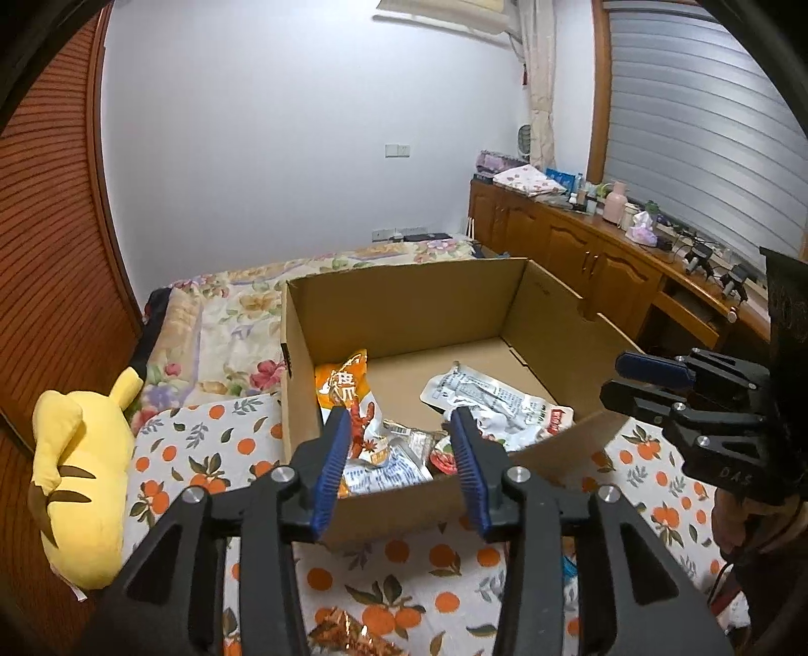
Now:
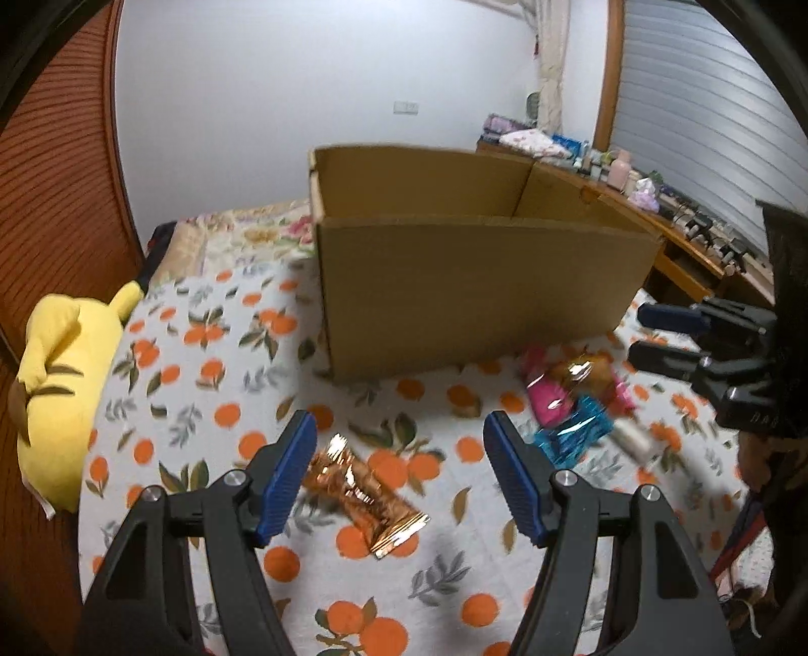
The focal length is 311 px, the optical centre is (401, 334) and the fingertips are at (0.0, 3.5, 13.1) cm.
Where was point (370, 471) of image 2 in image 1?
[364, 626]
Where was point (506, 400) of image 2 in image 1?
[483, 556]
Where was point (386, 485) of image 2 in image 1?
[377, 633]
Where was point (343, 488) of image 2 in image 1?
[343, 643]
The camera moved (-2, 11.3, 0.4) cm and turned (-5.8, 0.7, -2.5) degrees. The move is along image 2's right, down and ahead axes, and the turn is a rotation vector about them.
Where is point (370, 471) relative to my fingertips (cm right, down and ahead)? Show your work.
Match in image 1: (364, 626)
Lens distortion: too large to triangulate
Depth ≈ 15.3 cm
Right of the camera ≈ -1.6 cm
Down from the camera ≈ 7.2 cm
From the fingertips = (right, down, depth) − fingertips = (-1.6, 7.2, 15.3) − (0.0, 3.5, 13.1) = (-1.6, 3.7, 2.2) cm
Between the fingers? no
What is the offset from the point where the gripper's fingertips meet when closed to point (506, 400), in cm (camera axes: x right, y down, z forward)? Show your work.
Match in image 1: (483, 556)
Lens distortion: too large to triangulate
Depth ≈ 21.5 cm
Right of the camera ≈ 7.7 cm
Down from the camera ≈ 4.8 cm
From the fingertips = (right, down, depth) − fingertips = (7.7, 4.8, 21.5) − (0.0, 3.5, 13.1) = (7.7, 1.3, 8.4) cm
Between the fingers? no
